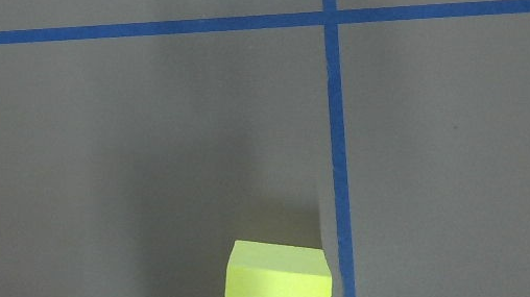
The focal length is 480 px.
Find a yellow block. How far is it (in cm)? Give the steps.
Pixel: (278, 285)
Edge pixels: (226, 284), (331, 291)
Size in the image = √((331 − 226)² + (291 − 284)²) = 105 px
Actual size ≈ 6.1 cm
Depth = focal length × actual size / size in the image = 480 × 6.1 / 105 = 27.9 cm
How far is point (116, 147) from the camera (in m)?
0.359
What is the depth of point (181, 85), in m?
0.358
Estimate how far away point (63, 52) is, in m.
0.368
